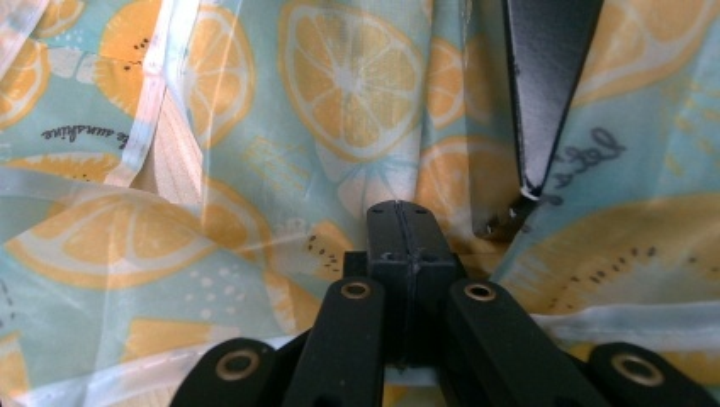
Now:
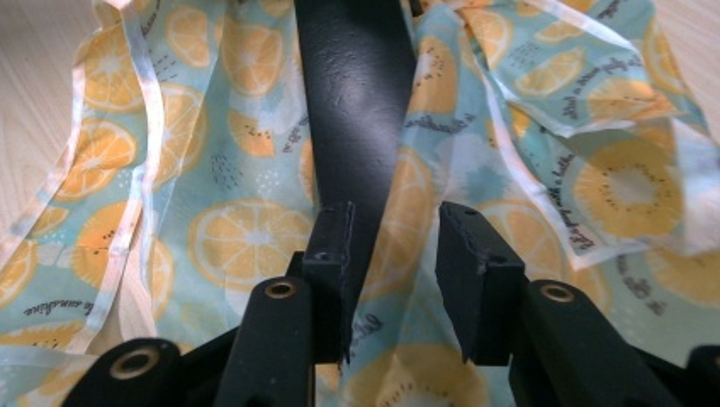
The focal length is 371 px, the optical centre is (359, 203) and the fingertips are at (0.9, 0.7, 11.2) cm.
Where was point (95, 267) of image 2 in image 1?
[128, 87]
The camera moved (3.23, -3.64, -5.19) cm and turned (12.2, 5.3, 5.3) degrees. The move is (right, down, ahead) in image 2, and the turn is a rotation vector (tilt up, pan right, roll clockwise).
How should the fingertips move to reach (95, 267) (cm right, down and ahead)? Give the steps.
Same point in image 1: (128, 87)
Lens distortion: small
Corrected for the turn = (128, 87) rotated by (-12.2, -5.3, -5.3) degrees = (81, 188)
Disparity in y = 188 - 267 = -79 px
Pixels from centre = 188 - 203 = -15 px
Depth = (focal length * move down - pixels from centre * move ahead) / disparity = (371 * (-3.64) - (-15) * (-5.19)) / (-79) = (-1350.44 - 77.85) / (-79) = -1428.29 / (-79) = 18.1 cm
Right of the camera = (x - centre x) * depth / focal length = (95 - 359) * 18.1 / 371 = -12.9 cm
Down from the camera = (y - centre y) * depth / focal length = (267 - 203) * 18.1 / 371 = 3.1 cm
Offset = (right, down, depth) - fingertips = (-12.9, 3.1, 18.1) - (0.9, 0.7, 11.2) = (-13.8, 2.4, 6.9) cm
Between the fingers? no
